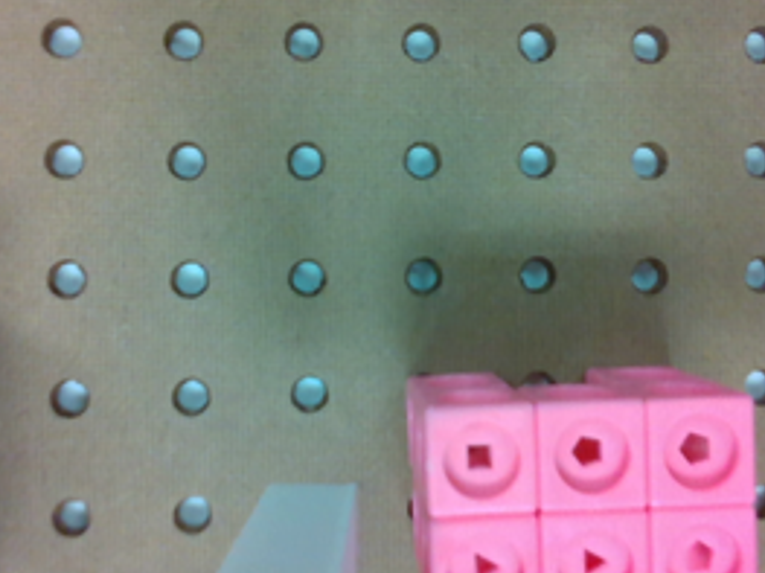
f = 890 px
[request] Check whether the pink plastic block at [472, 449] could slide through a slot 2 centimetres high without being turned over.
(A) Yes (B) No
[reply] (B) No
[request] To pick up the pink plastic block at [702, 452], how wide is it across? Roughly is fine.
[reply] 2 centimetres
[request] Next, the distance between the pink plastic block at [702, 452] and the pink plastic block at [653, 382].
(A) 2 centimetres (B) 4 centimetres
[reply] (A) 2 centimetres
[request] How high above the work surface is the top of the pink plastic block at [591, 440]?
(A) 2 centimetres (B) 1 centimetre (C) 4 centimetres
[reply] (C) 4 centimetres
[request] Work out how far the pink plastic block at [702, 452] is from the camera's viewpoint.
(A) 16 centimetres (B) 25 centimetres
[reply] (A) 16 centimetres
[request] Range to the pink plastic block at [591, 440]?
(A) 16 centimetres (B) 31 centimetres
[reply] (A) 16 centimetres
